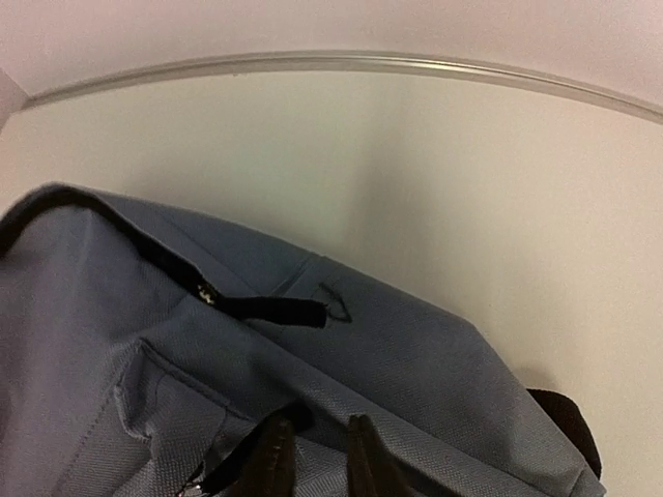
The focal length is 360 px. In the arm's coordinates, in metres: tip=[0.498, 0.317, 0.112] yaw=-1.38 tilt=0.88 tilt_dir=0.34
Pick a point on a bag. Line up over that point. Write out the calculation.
Bag: at (162, 326)
Spot straight below the gripper: (344, 420)
Gap right in the image ≈ -0.074 m
Gap up in the image ≈ 0.034 m
Image right, in the arm's axes = (cos(yaw), sin(yaw)) = (cos(-1.38), sin(-1.38)) = (0.190, -0.982)
Image up, in the arm's axes = (-sin(yaw), cos(yaw)) = (0.982, 0.190)
Move = gap right × image right + gap up × image up = -0.074 × (0.190, -0.982) + 0.034 × (0.982, 0.190) = (0.019, 0.079) m
Target = tip + move = (0.498, 0.317) + (0.019, 0.079) = (0.517, 0.396) m
Distance to move = √(0.019² + 0.079²) = 0.081 m
Already lined up (within 0.02 m)? 0.081 ≥ 0.02, so no
